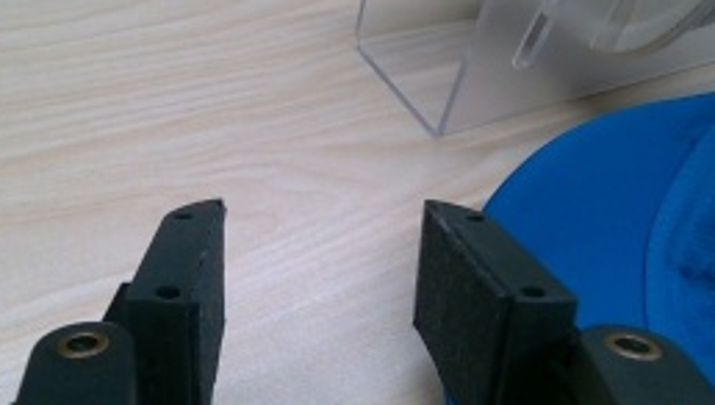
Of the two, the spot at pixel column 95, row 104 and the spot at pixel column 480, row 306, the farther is the spot at pixel column 95, row 104.
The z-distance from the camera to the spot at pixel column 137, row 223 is 18.7 cm.
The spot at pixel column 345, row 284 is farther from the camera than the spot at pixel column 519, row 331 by 10.4 cm.
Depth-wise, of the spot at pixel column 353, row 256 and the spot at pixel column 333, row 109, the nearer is the spot at pixel column 353, row 256.
